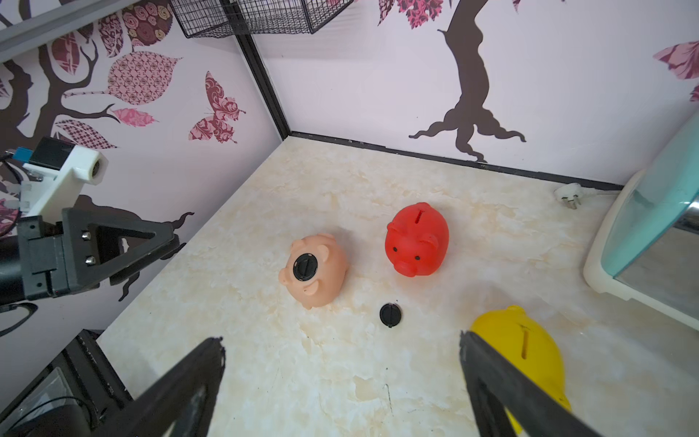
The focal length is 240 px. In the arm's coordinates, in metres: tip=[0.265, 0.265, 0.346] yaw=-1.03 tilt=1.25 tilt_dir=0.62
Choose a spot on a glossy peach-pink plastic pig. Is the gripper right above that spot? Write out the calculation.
Glossy peach-pink plastic pig: pixel (329, 272)
Spot straight below the gripper: (402, 434)
Offset right in the image: about -0.080 m
Offset up in the image: about 0.183 m
Image right, in the arm's axes = (cos(yaw), sin(yaw)) = (cos(-1.03), sin(-1.03)) = (0.515, -0.857)
Image up, in the arm's axes = (-sin(yaw), cos(yaw)) = (0.857, 0.515)
Move = offset right * image right + offset up * image up = -0.080 * (0.515, -0.857) + 0.183 * (0.857, 0.515) = (0.116, 0.163) m
Target = tip + move = (0.265, 0.265) + (0.116, 0.163) = (0.381, 0.428) m
Distance to move = sqrt(0.116^2 + 0.163^2) = 0.200 m
Lined up (within 0.02 m)? 0.200 >= 0.02, so no
